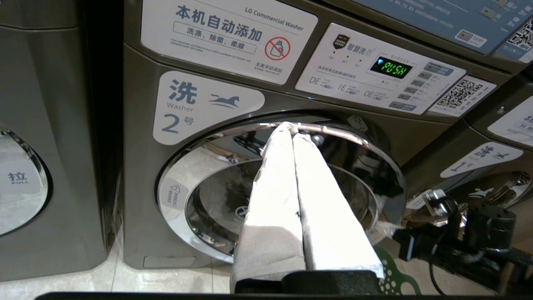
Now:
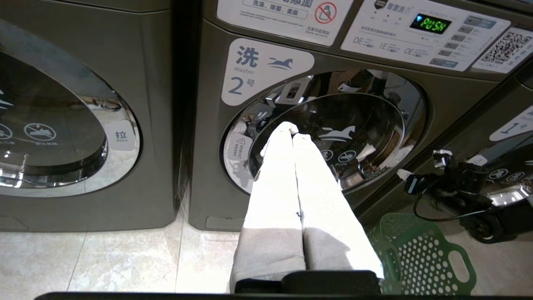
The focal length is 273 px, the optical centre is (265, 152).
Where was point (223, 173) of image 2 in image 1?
[159, 215]
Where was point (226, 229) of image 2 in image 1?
[169, 267]
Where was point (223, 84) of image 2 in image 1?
[154, 121]
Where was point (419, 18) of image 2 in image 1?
[380, 61]
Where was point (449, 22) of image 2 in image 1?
[409, 67]
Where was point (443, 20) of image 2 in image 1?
[404, 64]
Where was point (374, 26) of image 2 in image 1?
[333, 66]
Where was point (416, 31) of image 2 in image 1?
[376, 74]
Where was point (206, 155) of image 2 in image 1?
[139, 195]
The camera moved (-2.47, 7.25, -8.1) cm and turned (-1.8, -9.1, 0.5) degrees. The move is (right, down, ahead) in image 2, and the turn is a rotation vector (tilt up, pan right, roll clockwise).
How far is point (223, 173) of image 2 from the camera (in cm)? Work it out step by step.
Match in image 1: (159, 215)
Lens distortion: small
With the camera's turn undone = (159, 215) rotated by (1.8, 9.1, -0.5) degrees = (207, 204)
Shift in y = 204 - 173 = 31 px
Pixels from centre = 204 - 152 = 52 px
Depth = (focal length · move down - pixels from centre · move ahead) / shift = (273 · 7.25 - 52 · (-8.1)) / 31 = (1979.25 - (-421.2)) / 31 = 2400.45 / 31 = 77.4 cm
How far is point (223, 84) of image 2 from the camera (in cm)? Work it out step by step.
Match in image 1: (154, 121)
Lens distortion: small
With the camera's turn undone = (154, 121) rotated by (1.8, 9.1, -0.5) degrees = (201, 115)
Shift in y = 115 - 84 = 31 px
Pixels from centre = 115 - 152 = -37 px
Depth = (focal length · move down - pixels from centre · move ahead) / shift = (273 · 7.25 - (-37) · (-8.1)) / 31 = (1979.25 - 299.7) / 31 = 1679.55 / 31 = 54.2 cm
